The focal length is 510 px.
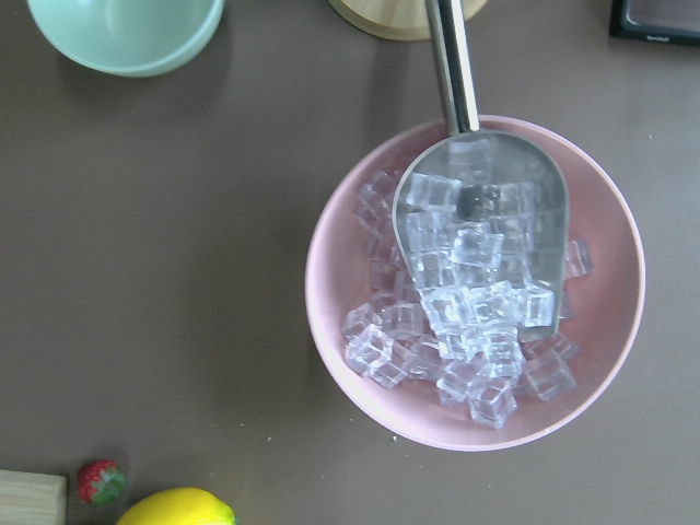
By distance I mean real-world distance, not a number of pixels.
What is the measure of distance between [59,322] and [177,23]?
250 millimetres

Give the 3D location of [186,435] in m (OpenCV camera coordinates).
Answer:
(-0.130, 0.138, 0.400)

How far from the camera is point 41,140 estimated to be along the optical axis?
1.297ft

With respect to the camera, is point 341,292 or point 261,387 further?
point 261,387

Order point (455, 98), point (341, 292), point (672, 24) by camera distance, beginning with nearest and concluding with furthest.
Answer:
point (455, 98) < point (341, 292) < point (672, 24)

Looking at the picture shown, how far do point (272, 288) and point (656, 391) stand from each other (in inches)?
12.32

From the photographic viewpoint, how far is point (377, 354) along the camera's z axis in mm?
333

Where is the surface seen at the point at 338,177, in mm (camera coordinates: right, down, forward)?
(-10, -65, 394)

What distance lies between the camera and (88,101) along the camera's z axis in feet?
1.29

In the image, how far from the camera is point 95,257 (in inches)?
15.65

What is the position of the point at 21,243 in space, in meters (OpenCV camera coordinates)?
(-0.260, -0.014, 0.397)

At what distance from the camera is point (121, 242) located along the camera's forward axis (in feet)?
1.30

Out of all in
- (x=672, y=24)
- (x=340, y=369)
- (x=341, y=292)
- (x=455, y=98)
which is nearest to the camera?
(x=455, y=98)

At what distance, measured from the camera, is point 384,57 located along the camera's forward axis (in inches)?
15.43

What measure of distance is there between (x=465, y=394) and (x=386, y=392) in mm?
51

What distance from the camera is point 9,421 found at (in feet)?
1.31

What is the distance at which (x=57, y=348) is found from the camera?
0.40 metres

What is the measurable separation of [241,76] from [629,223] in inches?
11.57

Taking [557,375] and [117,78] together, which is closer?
[557,375]

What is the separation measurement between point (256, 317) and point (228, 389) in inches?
2.42

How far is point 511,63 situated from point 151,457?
16.46 inches

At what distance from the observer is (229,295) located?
39.7 cm
